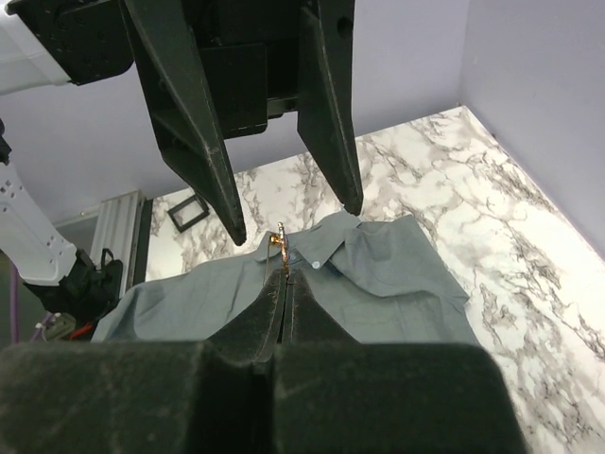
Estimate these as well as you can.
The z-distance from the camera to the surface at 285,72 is 20 centimetres.
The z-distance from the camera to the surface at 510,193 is 62 centimetres.
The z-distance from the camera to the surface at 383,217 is 65 centimetres.
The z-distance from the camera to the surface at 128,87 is 66 centimetres.
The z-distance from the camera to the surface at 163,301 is 61 centimetres.
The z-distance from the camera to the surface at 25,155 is 72 centimetres.
